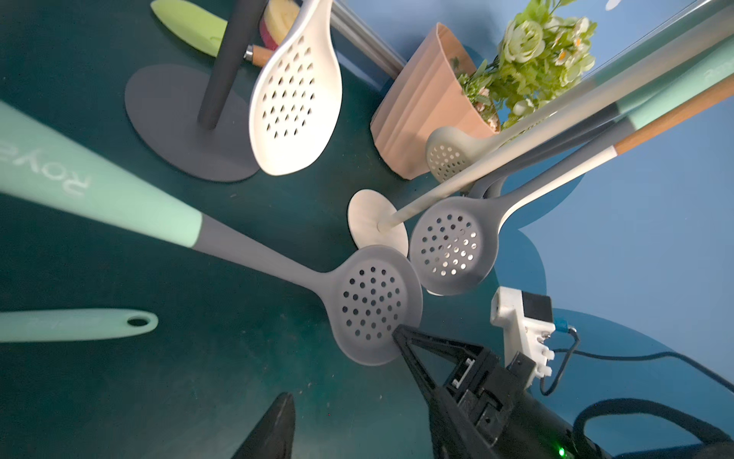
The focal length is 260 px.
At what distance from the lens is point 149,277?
215mm

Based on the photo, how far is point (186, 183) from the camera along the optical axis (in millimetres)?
257

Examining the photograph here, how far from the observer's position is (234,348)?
0.240 metres

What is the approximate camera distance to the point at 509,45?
36.6 centimetres

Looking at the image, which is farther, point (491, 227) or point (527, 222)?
point (527, 222)

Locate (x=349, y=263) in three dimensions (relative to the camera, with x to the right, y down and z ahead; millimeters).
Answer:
(-12, 13, 235)

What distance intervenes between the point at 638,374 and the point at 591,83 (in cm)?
58.9

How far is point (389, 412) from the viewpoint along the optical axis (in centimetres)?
33.3

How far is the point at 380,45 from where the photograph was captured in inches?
18.82

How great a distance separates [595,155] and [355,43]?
0.432m

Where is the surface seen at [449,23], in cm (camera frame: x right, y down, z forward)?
(16.9, -40.9, 49.7)

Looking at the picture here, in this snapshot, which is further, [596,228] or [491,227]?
[596,228]

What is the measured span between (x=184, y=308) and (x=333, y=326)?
0.131 meters

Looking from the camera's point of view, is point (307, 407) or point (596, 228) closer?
point (307, 407)

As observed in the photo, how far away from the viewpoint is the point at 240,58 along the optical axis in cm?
23.0

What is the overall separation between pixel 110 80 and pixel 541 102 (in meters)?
0.542

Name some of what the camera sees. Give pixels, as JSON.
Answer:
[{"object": "handle", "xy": [79, 175]}]

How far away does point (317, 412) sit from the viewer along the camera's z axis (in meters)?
0.273
